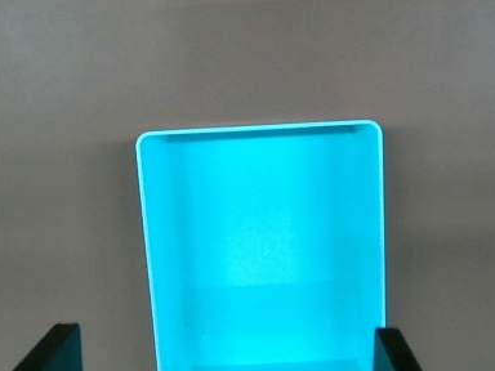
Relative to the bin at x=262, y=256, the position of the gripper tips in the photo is lower.
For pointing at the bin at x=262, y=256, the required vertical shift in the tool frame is down.
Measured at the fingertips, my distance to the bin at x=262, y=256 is 428 millimetres.
